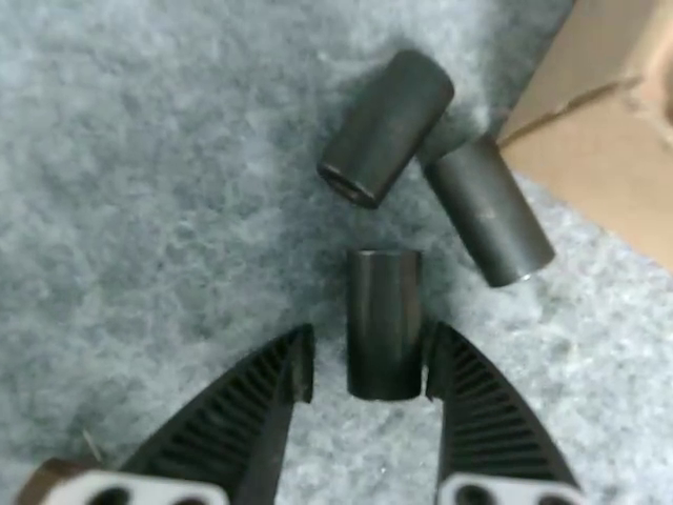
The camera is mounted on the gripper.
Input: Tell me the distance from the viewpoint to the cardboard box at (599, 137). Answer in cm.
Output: Approx. 8.6 cm.
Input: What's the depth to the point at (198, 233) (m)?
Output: Approx. 0.115 m.
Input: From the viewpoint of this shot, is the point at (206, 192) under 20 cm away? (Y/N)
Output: Y.
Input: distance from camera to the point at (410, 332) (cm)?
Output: Approx. 10.9 cm.
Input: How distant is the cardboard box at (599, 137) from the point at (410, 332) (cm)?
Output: Approx. 5.5 cm.
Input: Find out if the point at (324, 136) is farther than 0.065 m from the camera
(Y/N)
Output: Y.
